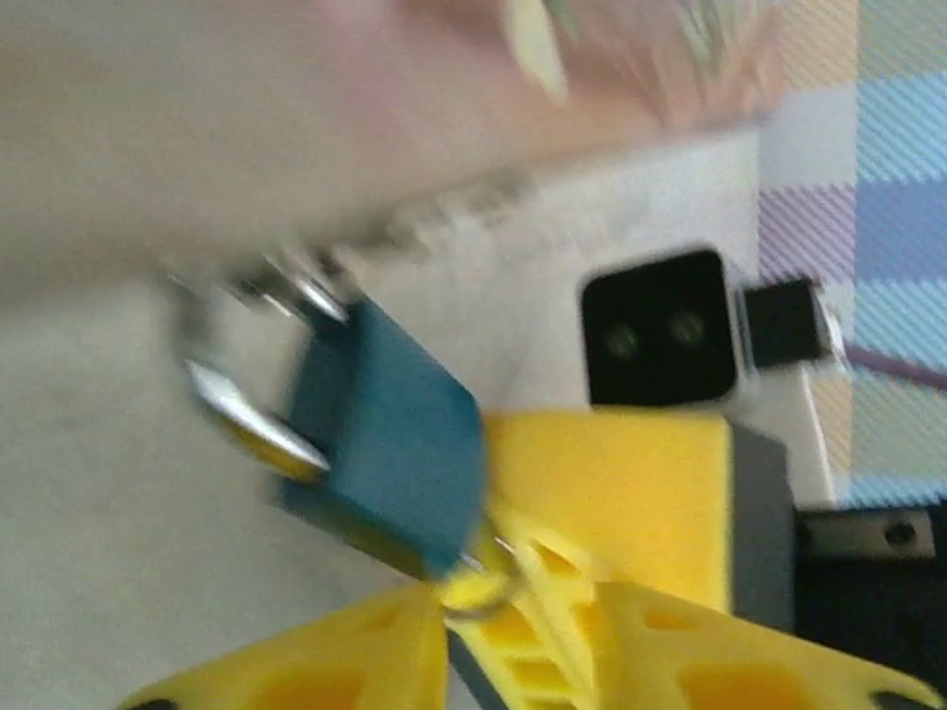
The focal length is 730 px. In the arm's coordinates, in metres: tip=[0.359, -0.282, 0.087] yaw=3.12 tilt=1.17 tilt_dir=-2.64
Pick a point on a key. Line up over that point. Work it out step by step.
Key: at (473, 585)
Spot straight below the gripper: (164, 561)
Offset right in the image ≈ 0.007 m
Offset up in the image ≈ 0.001 m
Image right, in the arm's axes = (cos(yaw), sin(yaw)) = (cos(3.12), sin(3.12)) = (-1.000, 0.022)
Image up, in the arm's axes = (-sin(yaw), cos(yaw)) = (-0.022, -1.000)
Move = offset right * image right + offset up * image up = 0.007 * (-1.000, 0.022) + 0.001 * (-0.022, -1.000) = (-0.007, -0.001) m
Target = tip + move = (0.359, -0.282) + (-0.007, -0.001) = (0.352, -0.283) m
Length of the move = sqrt((-0.007)^2 + (-0.001)^2) = 0.007 m
Lined up before moving (within 0.02 m)? 0.007 < 0.02, so yes
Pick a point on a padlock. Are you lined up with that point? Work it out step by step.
Padlock: at (386, 437)
Spot straight below the gripper: (164, 561)
Offset right in the image ≈ -0.016 m, after correcting for the viewing angle (in raw pixels, the point is right of the landing spot)
Offset up in the image ≈ 0.025 m
Image right, in the arm's axes = (cos(yaw), sin(yaw)) = (cos(3.12), sin(3.12)) = (-1.000, 0.022)
Image up, in the arm's axes = (-sin(yaw), cos(yaw)) = (-0.022, -1.000)
Move = offset right * image right + offset up * image up = -0.016 * (-1.000, 0.022) + 0.025 * (-0.022, -1.000) = (0.015, -0.025) m
Target = tip + move = (0.359, -0.282) + (0.015, -0.025) = (0.374, -0.307) m
Length of the move = sqrt(0.015^2 + (-0.025)^2) = 0.029 m
Lined up (within 0.02 m)? 0.029 >= 0.02, so no
